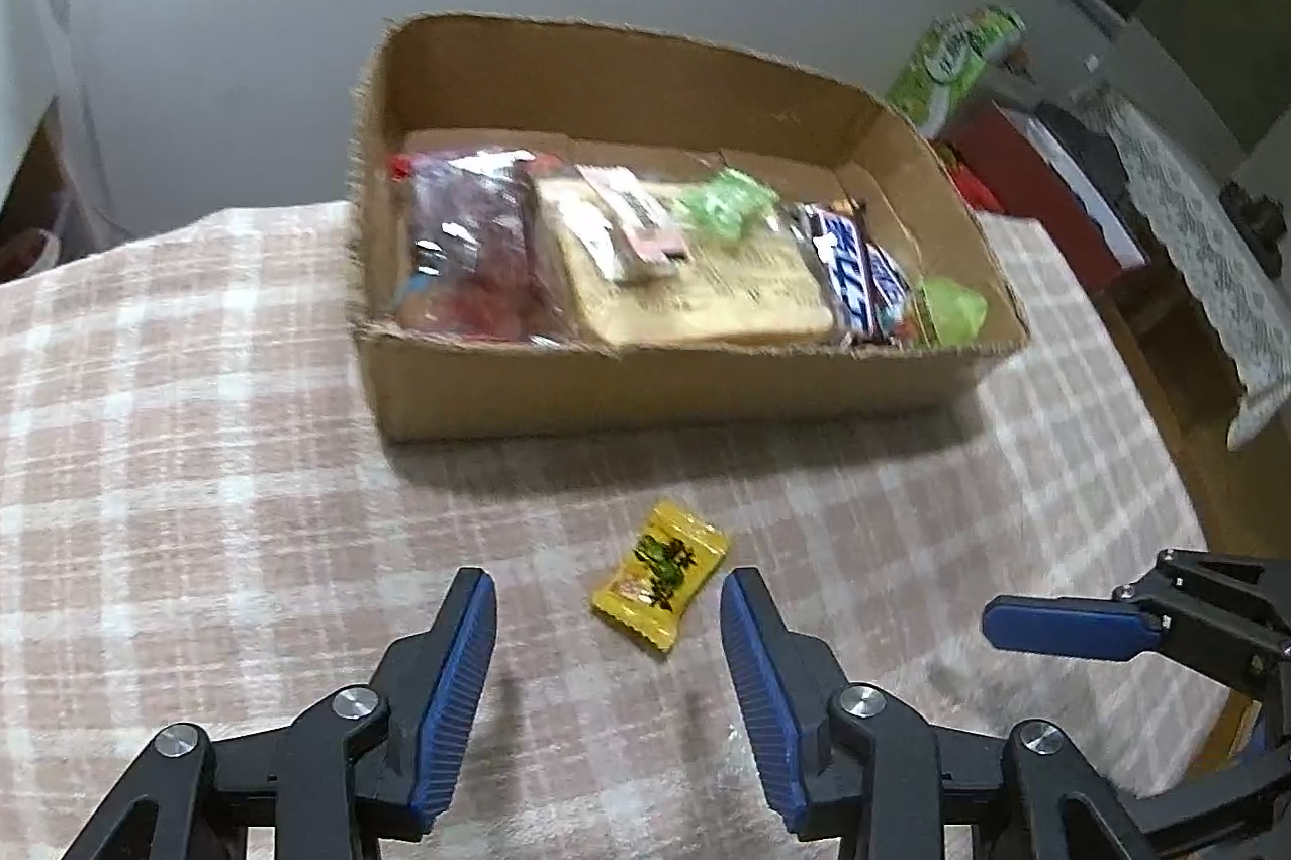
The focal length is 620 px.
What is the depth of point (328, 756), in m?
0.065
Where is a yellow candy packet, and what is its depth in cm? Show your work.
Position in the image: (662, 576)
Endpoints: (627, 552), (696, 596)
Size in the image = √((696 - 627)² + (596 - 552)²) = 82 px
Physical size ≈ 2.6 cm
Depth = focal length × physical size / size in the image = 620 × 2.6 / 82 = 19.7 cm
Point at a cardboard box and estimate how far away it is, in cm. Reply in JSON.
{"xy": [682, 399], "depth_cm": 19.7}
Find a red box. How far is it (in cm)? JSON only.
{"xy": [1026, 177], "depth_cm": 67.2}
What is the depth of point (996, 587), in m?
0.231
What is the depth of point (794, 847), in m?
0.162
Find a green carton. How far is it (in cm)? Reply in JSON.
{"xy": [955, 56], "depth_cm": 67.0}
